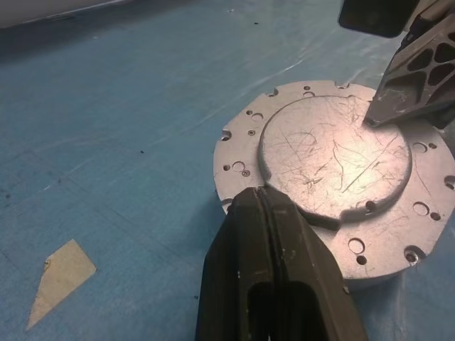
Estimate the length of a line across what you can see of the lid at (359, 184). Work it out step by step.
Physical span ~ 9.2 cm
Edges: (236, 115), (441, 231)
Apparent span = sqrt((441 - 236)**2 + (231 - 115)**2) = 236 px
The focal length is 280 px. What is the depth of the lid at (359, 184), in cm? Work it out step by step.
Distance from the camera = focal length * physical span / apparent span = 280 * 9.2 / 236 = 10.9 cm
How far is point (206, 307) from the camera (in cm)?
5.9
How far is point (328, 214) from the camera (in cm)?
9.5
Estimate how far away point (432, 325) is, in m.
0.10
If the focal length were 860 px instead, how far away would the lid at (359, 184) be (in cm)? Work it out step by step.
Distance from the camera = focal length * physical span / apparent span = 860 * 9.2 / 236 = 33.5 cm
